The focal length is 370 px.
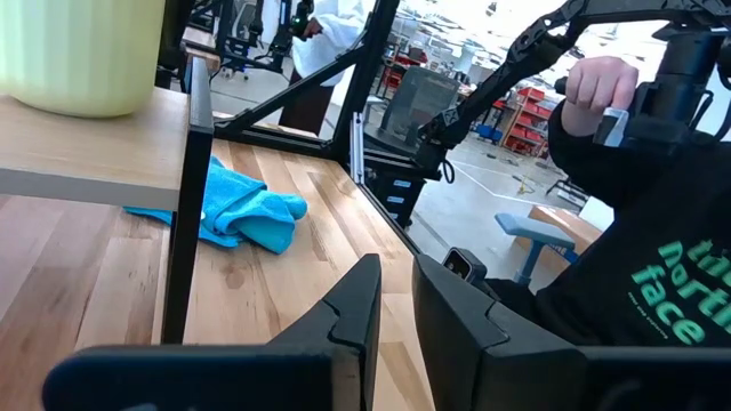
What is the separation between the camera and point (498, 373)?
0.05m

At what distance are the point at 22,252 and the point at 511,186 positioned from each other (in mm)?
4688

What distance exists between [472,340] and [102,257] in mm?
361

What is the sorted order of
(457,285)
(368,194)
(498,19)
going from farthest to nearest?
(498,19) > (368,194) > (457,285)

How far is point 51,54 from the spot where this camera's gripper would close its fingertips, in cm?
21.0

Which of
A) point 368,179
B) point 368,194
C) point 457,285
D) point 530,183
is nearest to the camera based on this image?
point 457,285

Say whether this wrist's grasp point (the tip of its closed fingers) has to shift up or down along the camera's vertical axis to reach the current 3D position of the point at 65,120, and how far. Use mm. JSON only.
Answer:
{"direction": "up", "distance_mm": 68}

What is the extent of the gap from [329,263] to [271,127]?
45.0 centimetres

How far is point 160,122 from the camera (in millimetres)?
243

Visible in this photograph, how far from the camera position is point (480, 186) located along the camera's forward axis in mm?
4135

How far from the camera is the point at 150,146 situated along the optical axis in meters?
0.21

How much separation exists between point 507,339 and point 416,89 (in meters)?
2.87

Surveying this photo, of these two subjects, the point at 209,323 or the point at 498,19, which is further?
the point at 498,19

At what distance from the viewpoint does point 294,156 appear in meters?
0.72

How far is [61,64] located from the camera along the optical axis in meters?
0.19

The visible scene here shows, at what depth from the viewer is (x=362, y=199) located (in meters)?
0.65

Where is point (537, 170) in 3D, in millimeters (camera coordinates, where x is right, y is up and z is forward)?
(2125, 487, 4634)

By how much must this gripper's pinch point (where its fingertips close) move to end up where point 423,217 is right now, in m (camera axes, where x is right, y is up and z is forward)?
(0.416, -0.044, 2.768)

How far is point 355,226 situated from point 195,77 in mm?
330

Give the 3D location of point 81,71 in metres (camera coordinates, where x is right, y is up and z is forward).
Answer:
(-0.152, 0.073, 0.194)

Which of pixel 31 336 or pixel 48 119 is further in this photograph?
pixel 31 336

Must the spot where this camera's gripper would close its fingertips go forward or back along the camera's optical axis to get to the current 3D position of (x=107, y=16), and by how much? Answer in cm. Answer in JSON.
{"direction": "forward", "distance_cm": 7.9}

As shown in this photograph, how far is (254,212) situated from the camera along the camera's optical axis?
1.328 feet

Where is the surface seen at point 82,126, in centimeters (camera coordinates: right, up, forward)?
(-15.7, 4.6, 20.2)

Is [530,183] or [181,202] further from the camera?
[530,183]

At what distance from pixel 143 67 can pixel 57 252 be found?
0.20 m

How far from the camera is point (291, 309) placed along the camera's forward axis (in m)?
0.34
